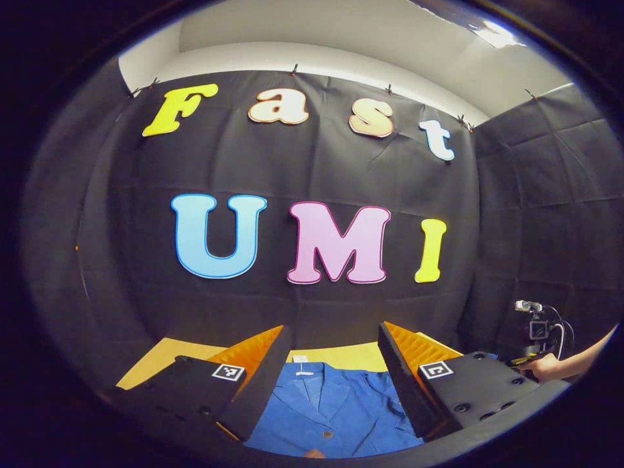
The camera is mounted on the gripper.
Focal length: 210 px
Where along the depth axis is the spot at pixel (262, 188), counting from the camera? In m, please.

0.710 metres

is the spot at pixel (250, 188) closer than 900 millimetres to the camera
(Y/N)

Y

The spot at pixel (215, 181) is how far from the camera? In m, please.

0.662 metres

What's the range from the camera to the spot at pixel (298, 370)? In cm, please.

51.4 centimetres

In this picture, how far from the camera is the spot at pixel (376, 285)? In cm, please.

75.8 centimetres

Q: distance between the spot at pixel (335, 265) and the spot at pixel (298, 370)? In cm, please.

43.5 centimetres

